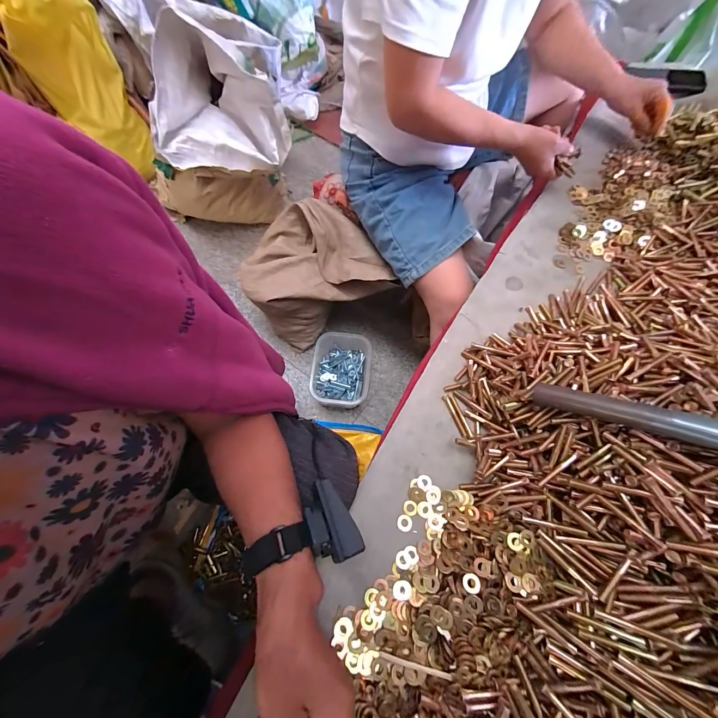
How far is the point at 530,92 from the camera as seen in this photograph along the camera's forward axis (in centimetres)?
72.0

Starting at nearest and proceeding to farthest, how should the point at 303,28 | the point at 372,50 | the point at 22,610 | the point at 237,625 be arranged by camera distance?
the point at 22,610
the point at 372,50
the point at 237,625
the point at 303,28

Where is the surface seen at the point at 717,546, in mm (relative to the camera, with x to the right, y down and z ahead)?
(295, 154, 255)

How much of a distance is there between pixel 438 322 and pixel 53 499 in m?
0.58

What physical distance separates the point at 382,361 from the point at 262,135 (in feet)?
2.30

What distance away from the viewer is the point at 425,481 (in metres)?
0.37

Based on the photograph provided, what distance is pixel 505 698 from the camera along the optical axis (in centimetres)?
26.9

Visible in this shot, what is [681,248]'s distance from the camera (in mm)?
499

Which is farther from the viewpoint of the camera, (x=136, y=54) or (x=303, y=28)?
(x=303, y=28)

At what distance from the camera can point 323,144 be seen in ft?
4.15

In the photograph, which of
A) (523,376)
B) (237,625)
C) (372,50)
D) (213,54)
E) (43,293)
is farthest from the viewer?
(213,54)

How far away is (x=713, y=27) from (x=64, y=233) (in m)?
1.56

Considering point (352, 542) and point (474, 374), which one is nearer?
point (352, 542)

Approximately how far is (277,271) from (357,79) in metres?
0.40

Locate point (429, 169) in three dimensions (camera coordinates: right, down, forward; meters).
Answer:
(0.142, -0.380, 0.622)

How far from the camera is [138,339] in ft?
0.57

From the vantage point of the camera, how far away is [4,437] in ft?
0.52

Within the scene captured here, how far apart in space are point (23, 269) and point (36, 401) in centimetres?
6.9

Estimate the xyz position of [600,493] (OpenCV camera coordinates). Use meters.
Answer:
(0.240, 0.134, 0.309)

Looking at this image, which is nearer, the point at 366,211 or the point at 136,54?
the point at 366,211

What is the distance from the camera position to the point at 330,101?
4.408ft

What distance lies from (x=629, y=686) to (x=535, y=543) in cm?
10.8

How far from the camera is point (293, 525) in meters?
0.28
